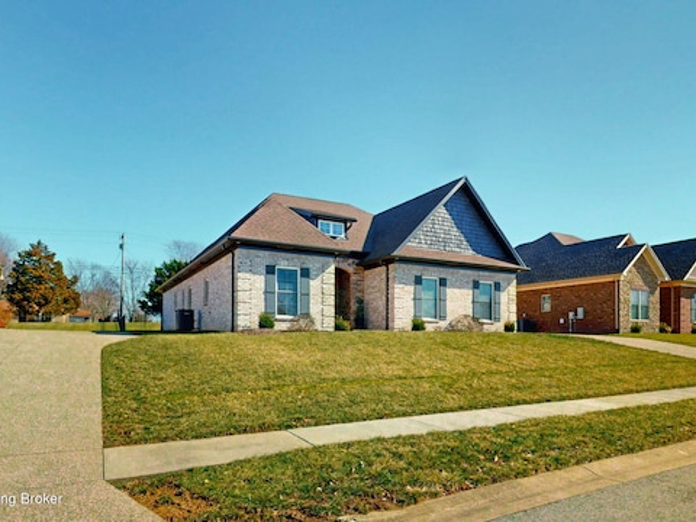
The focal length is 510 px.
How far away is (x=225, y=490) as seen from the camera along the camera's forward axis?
5.11 metres

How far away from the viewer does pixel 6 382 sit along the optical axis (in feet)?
32.5

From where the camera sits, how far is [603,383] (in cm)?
1235

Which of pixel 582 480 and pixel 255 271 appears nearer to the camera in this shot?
pixel 582 480

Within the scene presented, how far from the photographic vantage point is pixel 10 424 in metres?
7.47

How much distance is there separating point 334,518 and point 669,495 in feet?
11.6

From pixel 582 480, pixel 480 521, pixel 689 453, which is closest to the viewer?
pixel 480 521

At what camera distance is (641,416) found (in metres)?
8.65

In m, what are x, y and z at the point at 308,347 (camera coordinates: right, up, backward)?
(-1.15, -2.53, -15.06)

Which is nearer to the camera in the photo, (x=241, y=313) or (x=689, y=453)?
(x=689, y=453)

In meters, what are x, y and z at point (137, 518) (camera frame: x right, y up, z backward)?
(-1.80, -2.21, -4.54)

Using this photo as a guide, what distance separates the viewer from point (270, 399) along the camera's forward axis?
9448 millimetres

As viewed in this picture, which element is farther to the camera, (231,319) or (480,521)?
(231,319)

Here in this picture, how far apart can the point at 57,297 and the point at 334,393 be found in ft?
146

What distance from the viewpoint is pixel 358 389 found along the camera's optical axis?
414 inches

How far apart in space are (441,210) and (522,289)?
13.2m

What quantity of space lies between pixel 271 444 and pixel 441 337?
12670 millimetres

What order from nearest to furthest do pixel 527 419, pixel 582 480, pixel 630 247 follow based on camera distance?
pixel 582 480 < pixel 527 419 < pixel 630 247

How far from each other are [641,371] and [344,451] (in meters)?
11.7

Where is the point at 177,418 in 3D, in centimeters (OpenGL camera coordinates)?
(-262, -243, -811)

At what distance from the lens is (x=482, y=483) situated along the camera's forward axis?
17.9 ft

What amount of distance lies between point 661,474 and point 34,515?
6.56 m

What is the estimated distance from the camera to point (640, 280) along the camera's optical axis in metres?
29.1
